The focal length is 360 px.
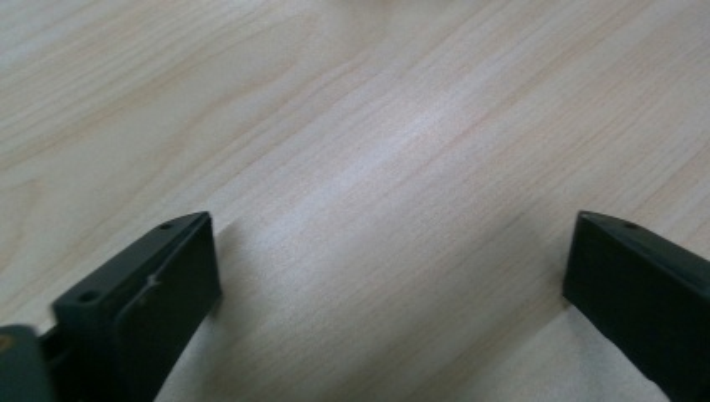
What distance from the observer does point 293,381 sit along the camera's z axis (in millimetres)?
92

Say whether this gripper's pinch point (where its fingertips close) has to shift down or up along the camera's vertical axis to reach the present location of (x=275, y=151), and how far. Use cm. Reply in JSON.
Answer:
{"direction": "up", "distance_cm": 2.2}

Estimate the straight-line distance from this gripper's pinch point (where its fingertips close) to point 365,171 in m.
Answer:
0.019

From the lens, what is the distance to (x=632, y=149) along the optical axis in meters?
0.108

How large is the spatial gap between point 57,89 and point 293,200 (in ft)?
0.267

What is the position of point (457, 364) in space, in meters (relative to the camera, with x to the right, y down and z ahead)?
(0.027, 0.042, 0.094)

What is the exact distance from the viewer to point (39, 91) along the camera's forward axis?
110mm

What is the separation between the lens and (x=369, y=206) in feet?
0.338

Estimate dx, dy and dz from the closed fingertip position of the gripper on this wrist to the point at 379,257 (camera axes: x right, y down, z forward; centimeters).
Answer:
(-0.3, 0.8, -1.4)

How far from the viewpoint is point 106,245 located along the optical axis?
99 millimetres

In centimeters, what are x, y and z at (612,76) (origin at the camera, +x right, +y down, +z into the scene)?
(8.1, -4.0, 11.4)

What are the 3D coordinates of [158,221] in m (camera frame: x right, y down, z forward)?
(-0.055, 0.006, 0.101)

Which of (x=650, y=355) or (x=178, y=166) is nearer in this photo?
(x=650, y=355)

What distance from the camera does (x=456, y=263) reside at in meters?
0.100

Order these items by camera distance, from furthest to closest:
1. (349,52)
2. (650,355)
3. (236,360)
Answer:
1. (349,52)
2. (236,360)
3. (650,355)

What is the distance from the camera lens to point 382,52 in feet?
0.376

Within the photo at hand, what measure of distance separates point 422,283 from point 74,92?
0.118 m

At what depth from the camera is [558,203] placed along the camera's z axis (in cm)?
10.4

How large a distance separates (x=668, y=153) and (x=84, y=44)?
0.601 feet

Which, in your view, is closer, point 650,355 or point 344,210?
point 650,355

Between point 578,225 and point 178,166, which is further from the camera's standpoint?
point 178,166

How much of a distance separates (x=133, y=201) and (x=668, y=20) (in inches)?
6.97

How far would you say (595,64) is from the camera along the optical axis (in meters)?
0.115

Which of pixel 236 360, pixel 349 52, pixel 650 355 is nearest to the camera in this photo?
pixel 650 355

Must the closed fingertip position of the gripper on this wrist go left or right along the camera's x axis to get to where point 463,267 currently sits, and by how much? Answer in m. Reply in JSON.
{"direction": "right", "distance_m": 0.020}

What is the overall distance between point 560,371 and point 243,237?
91 mm

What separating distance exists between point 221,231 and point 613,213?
11.1 cm
